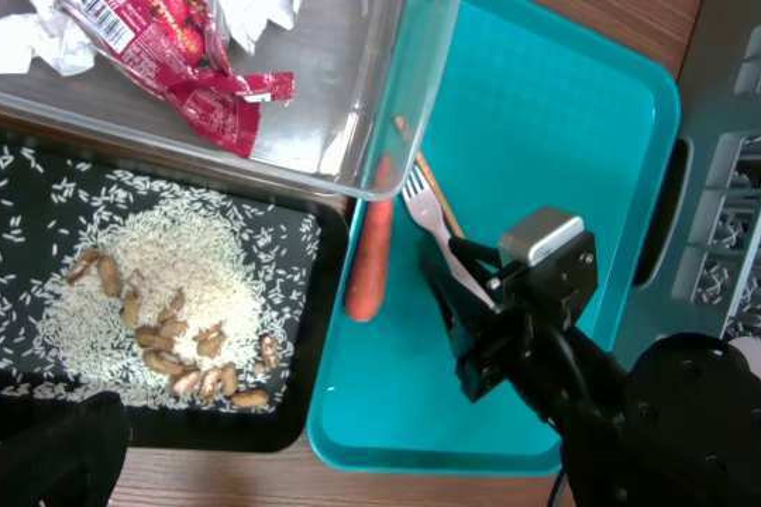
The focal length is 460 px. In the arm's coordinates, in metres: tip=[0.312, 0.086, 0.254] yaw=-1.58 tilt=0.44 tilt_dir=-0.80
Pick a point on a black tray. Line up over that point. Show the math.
Black tray: pixel (296, 387)
Spot straight below the gripper: (233, 250)
Offset right in the picture ≈ 0.046 m
Offset up in the picture ≈ -0.112 m
Picture right, in the arm's axes = (cos(yaw), sin(yaw)) = (cos(-1.58), sin(-1.58)) = (-0.009, -1.000)
Picture up, in the arm's axes = (-sin(yaw), cos(yaw)) = (1.000, -0.009)
Move = offset right × picture right + offset up × picture up = 0.046 × (-0.009, -1.000) + (-0.112) × (1.000, -0.009) = (-0.112, -0.045) m
Target = tip + move = (0.312, 0.086) + (-0.112, -0.045) = (0.200, 0.041) m
Length of the move = √((-0.112)² + (-0.045)²) = 0.121 m
Already lined up (within 0.02 m)? 0.121 ≥ 0.02, so no
